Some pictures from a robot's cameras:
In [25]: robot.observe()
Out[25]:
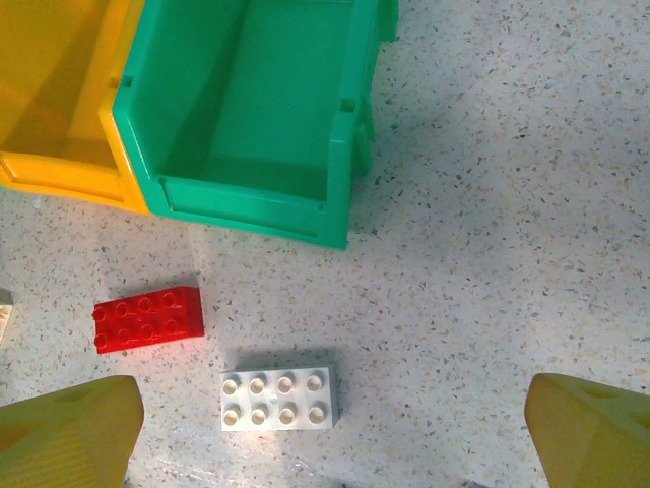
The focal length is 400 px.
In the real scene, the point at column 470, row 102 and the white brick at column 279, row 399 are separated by 20.6 centimetres, point to point.
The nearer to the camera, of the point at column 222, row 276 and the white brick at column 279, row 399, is the white brick at column 279, row 399.
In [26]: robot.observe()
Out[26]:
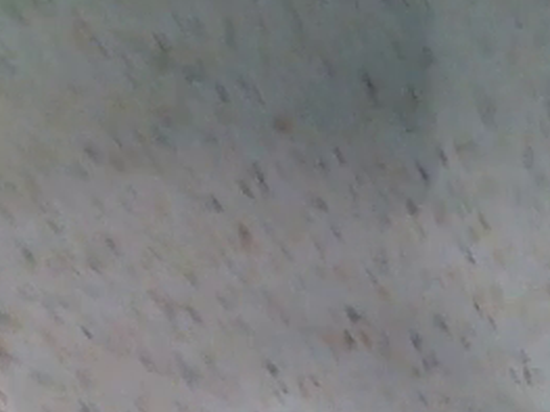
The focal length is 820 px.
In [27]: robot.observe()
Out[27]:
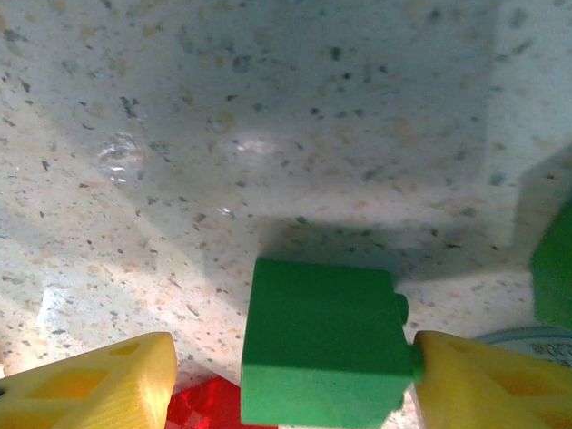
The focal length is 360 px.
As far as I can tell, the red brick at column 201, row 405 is 13.9 centimetres from the camera.
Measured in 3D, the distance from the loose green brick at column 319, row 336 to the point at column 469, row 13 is 7.1 centimetres.
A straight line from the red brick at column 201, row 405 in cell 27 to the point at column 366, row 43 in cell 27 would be 13.9 centimetres long.
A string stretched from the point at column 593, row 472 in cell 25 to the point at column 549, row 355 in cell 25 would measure 15.6 centimetres.
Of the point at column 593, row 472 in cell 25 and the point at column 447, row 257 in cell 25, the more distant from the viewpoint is the point at column 447, row 257 in cell 25.
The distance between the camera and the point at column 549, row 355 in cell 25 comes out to 20.9 centimetres.
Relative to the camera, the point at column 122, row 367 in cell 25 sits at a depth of 25.9 centimetres.
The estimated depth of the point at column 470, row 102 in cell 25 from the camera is 24.1 centimetres.
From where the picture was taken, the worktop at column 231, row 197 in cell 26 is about 17.3 centimetres away.
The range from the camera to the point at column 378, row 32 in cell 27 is 6.3 centimetres.
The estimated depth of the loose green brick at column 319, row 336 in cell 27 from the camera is 8.2 centimetres.
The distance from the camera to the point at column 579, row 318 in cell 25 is 20.9 centimetres.
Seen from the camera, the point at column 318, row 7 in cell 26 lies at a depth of 16.7 centimetres.
